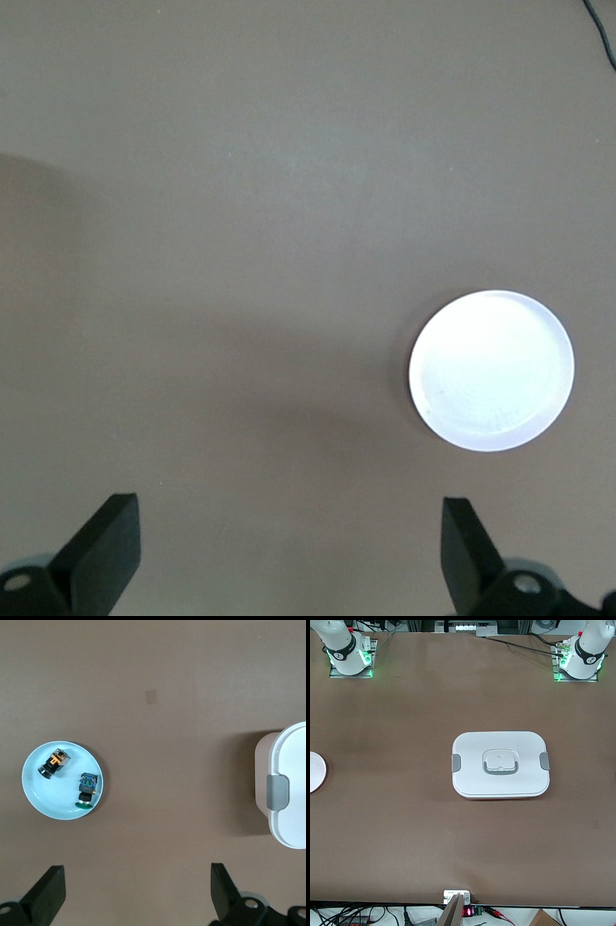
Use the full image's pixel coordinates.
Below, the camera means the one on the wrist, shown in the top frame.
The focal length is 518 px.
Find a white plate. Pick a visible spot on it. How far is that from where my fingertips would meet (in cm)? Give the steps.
Where the fingertips would meet: pixel (296, 510), depth ~ 16.4 cm
White plate: pixel (490, 369), depth ~ 59.1 cm
Ahead = object depth - fingertip depth = 59.1 - 16.4 = 42.7 cm
Right of the fingertips ~ 19.6 cm
Down from the fingertips ~ -0.5 cm
Straight-line distance = sqrt(ahead**2 + right**2 + down**2) = sqrt(42.7**2 + 19.6**2 + (-0.5)**2) = 47.0 cm
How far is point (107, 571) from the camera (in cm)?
12.7
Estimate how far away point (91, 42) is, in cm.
54.3
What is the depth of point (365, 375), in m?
0.60
